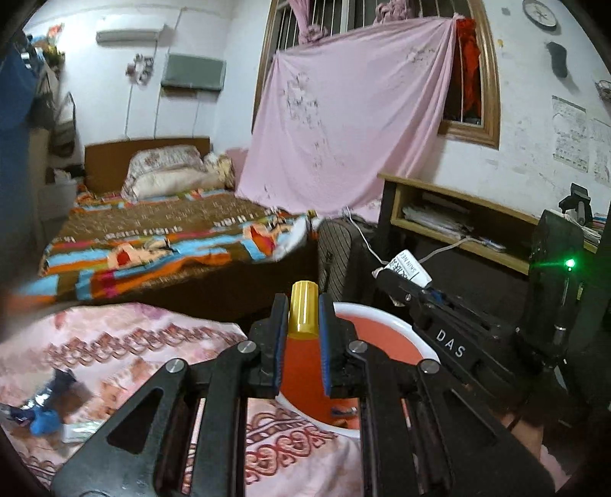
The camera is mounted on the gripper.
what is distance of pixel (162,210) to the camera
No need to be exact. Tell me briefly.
128 centimetres from the camera.

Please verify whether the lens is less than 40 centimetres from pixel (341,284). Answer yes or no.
No.

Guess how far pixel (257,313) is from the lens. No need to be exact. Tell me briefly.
Somewhere near 83 centimetres.

